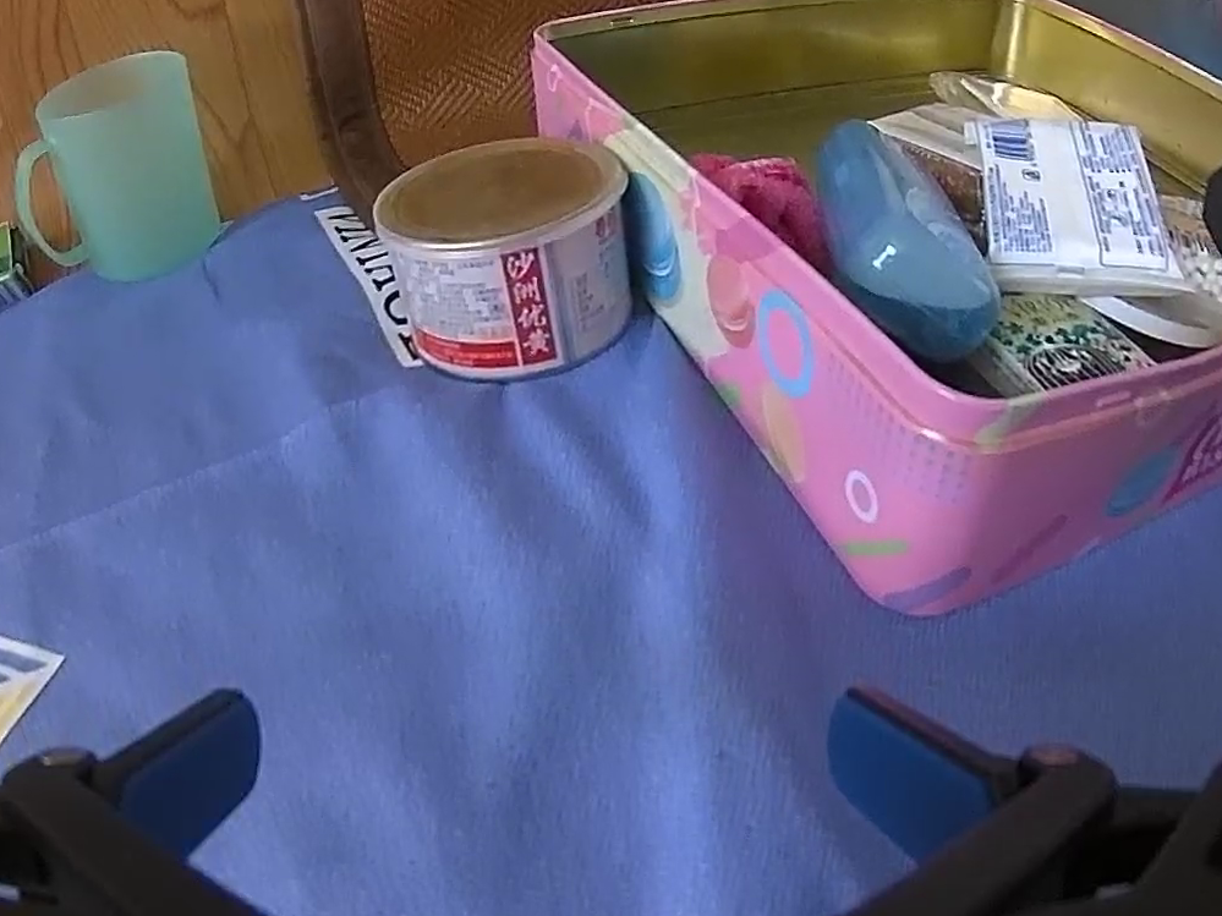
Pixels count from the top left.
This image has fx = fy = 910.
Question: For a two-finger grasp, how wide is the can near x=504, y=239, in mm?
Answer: about 73 millimetres

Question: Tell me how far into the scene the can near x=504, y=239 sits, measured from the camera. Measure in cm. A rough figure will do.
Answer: about 27 centimetres

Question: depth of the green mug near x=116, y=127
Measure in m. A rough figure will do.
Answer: about 0.36 metres

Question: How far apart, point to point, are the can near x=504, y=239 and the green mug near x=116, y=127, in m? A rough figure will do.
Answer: about 0.23 metres

